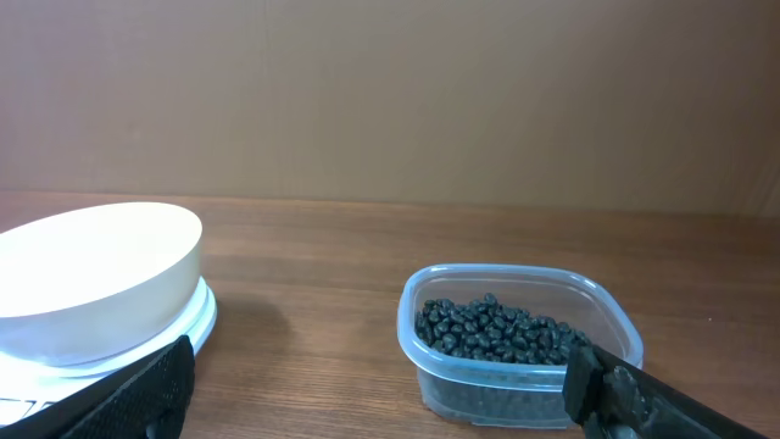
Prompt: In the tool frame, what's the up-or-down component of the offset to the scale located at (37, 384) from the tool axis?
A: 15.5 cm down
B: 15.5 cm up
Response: A: 15.5 cm down

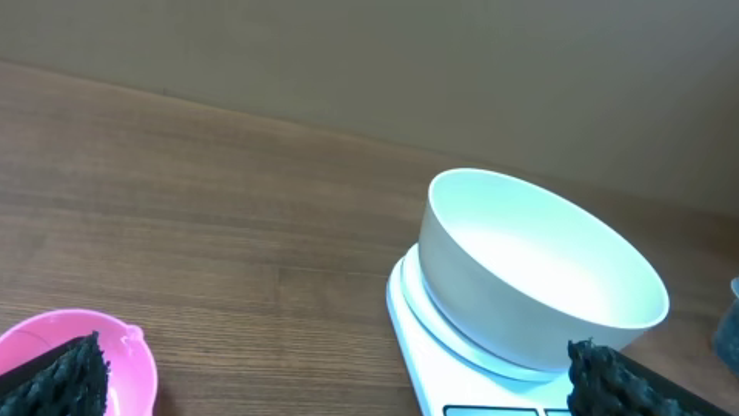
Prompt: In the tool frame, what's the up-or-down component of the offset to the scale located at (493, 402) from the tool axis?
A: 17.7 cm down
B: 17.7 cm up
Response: A: 17.7 cm down

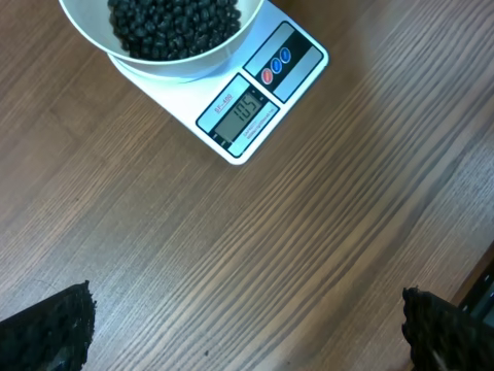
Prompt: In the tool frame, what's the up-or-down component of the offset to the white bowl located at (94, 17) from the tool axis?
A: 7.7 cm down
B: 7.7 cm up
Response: B: 7.7 cm up

